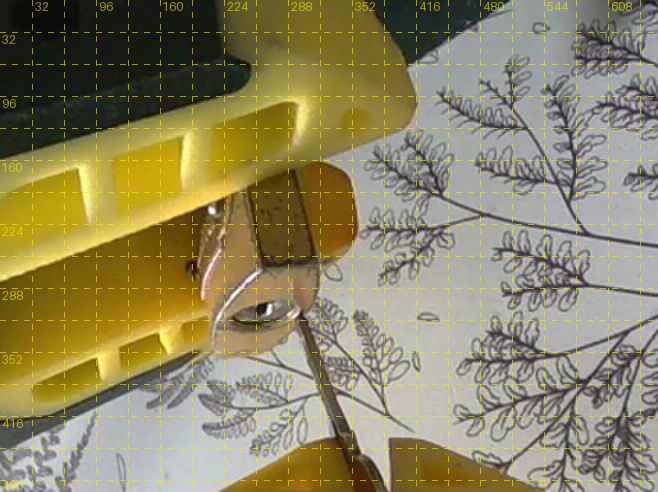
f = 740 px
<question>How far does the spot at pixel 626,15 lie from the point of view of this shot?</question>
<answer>In this image, the depth of the spot at pixel 626,15 is roughly 5.0 in.</answer>
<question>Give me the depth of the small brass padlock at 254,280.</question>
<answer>The small brass padlock at 254,280 is at a depth of 3.7 in.</answer>
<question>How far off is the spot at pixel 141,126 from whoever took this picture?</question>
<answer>The camera sees the spot at pixel 141,126 at a depth of 2.7 in.</answer>
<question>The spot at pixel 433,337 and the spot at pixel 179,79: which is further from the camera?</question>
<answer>For the spot at pixel 433,337 versus the spot at pixel 179,79, the deeper object is the spot at pixel 433,337.</answer>
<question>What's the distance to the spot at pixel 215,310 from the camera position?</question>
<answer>The distance between the lens and the spot at pixel 215,310 is 3.9 in.</answer>
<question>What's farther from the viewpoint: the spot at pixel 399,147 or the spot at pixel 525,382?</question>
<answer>For the spot at pixel 399,147 versus the spot at pixel 525,382, the deeper object is the spot at pixel 399,147.</answer>
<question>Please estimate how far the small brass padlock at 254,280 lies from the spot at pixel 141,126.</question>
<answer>The 3D distance between the small brass padlock at 254,280 and the spot at pixel 141,126 comes to 1.2 in.</answer>
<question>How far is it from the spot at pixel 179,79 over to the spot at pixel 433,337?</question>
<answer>Straight-line distance, the spot at pixel 179,79 to the spot at pixel 433,337: 3.1 in.</answer>
